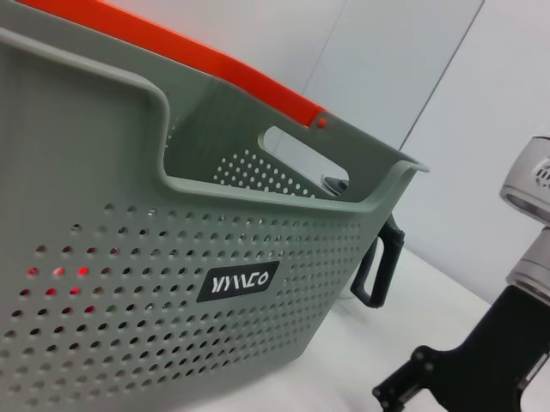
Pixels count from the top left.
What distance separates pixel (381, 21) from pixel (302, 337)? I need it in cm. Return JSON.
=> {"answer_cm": 48.1}
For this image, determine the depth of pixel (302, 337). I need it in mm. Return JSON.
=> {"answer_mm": 408}
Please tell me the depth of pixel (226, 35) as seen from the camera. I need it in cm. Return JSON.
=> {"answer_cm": 53.2}
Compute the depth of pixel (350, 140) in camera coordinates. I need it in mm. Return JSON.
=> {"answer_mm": 460}
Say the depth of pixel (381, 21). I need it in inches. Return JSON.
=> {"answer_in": 27.9}
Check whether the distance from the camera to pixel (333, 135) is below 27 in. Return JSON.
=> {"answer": true}
